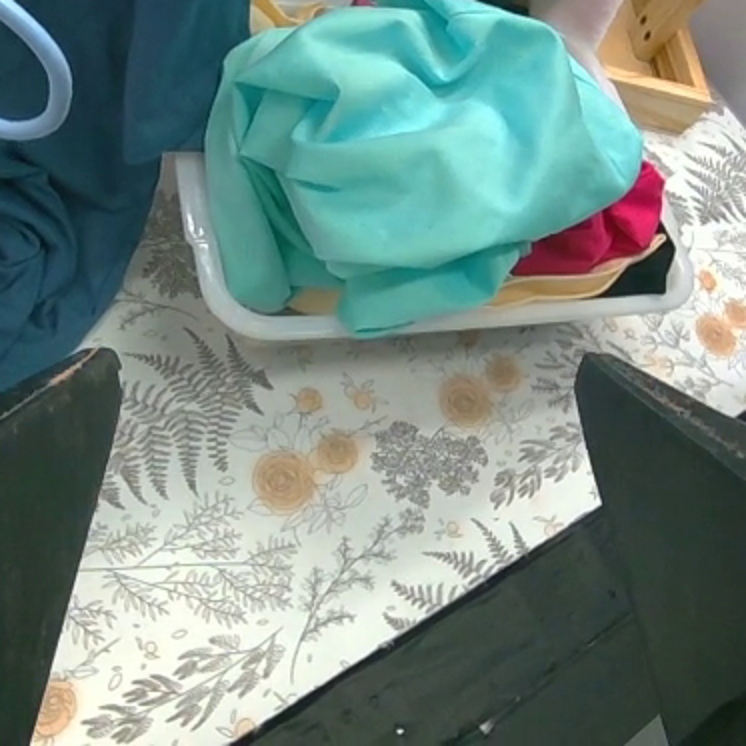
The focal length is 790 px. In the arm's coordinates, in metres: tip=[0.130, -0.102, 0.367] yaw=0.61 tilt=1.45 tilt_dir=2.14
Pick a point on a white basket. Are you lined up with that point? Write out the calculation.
White basket: at (243, 321)
Where the gripper would land if it went straight down: (141, 630)
Error right in the image ≈ 0.021 m
Error up in the image ≈ 0.140 m
Image right, in the arm's axes = (cos(yaw), sin(yaw)) = (cos(0.61), sin(0.61)) = (0.820, 0.573)
Image up, in the arm's axes = (-sin(yaw), cos(yaw)) = (-0.573, 0.820)
Move = error right * image right + error up * image up = 0.021 * (0.820, 0.573) + 0.140 * (-0.573, 0.820) = (-0.063, 0.127) m
Target = tip + move = (0.130, -0.102) + (-0.063, 0.127) = (0.067, 0.025) m
Distance to move = sqrt((-0.063)^2 + 0.127^2) = 0.142 m
Lined up (within 0.02 m)? 0.142 >= 0.02, so no
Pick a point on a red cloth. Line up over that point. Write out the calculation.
Red cloth: at (621, 231)
Where the gripper would land if it went straight down: (141, 630)
Error right in the image ≈ 0.261 m
Error up in the image ≈ 0.239 m
Image right, in the arm's axes = (cos(yaw), sin(yaw)) = (cos(0.61), sin(0.61)) = (0.820, 0.573)
Image up, in the arm's axes = (-sin(yaw), cos(yaw)) = (-0.573, 0.820)
Move = error right * image right + error up * image up = 0.261 * (0.820, 0.573) + 0.239 * (-0.573, 0.820) = (0.077, 0.346) m
Target = tip + move = (0.130, -0.102) + (0.077, 0.346) = (0.207, 0.244) m
Distance to move = sqrt(0.077^2 + 0.346^2) = 0.354 m
Lined up already (within 0.02 m)? 0.354 >= 0.02, so no
